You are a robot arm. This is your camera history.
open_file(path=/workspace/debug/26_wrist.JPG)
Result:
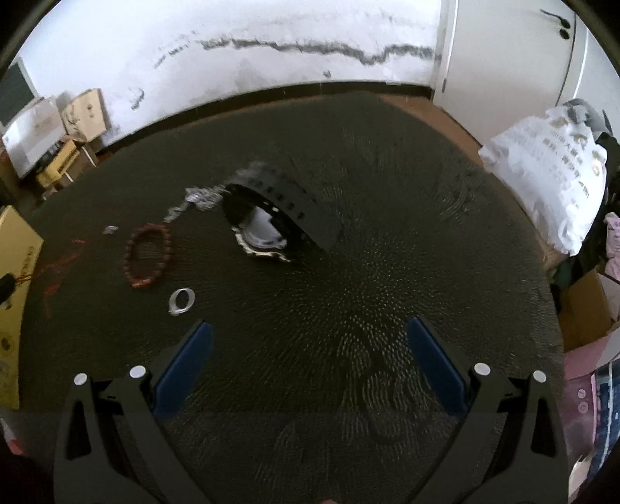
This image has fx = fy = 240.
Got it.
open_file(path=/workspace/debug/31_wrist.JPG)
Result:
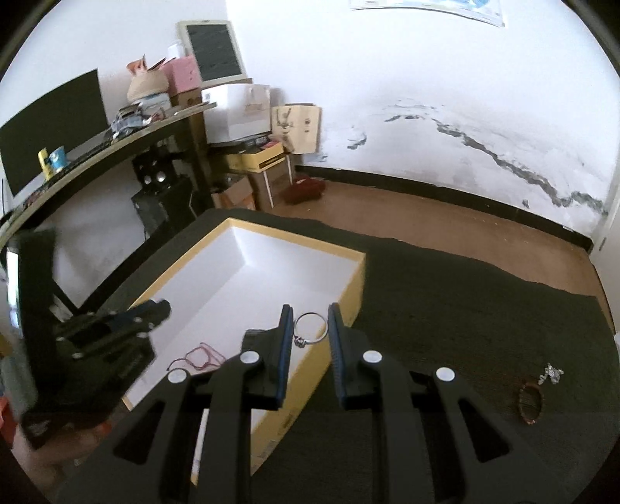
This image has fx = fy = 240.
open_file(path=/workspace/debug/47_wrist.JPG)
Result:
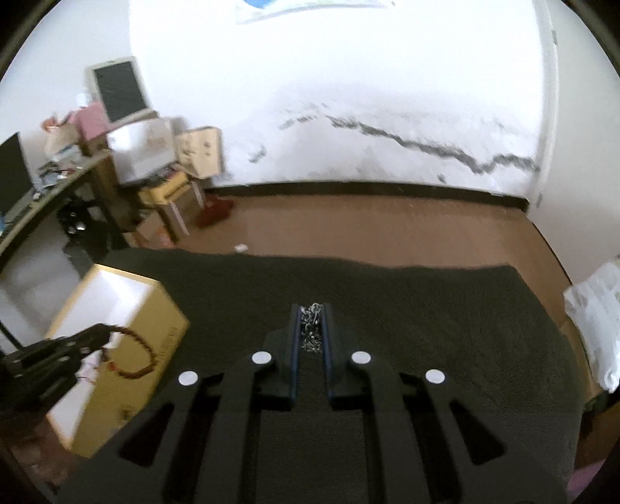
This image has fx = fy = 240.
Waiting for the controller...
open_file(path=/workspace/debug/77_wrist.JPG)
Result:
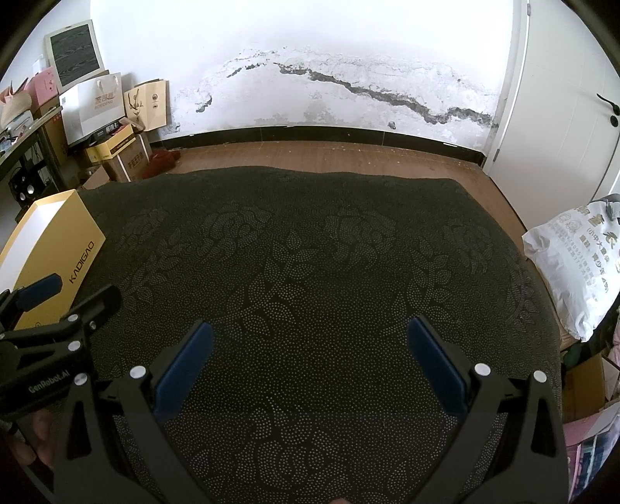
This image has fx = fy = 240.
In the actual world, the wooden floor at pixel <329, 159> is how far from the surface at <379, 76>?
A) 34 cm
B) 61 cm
B
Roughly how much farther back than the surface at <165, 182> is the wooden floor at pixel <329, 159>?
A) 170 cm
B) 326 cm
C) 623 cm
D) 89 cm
D
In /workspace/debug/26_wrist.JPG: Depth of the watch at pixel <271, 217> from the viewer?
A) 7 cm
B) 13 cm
B
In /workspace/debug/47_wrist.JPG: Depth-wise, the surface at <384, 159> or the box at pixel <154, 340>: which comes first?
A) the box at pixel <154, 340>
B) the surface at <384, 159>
A
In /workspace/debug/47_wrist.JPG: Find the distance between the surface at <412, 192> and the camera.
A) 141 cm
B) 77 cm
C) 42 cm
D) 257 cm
A
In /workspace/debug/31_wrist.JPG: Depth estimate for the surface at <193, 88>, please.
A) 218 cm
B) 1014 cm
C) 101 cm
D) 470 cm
C
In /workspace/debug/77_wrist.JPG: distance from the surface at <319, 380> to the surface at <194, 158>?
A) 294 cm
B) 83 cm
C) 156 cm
C
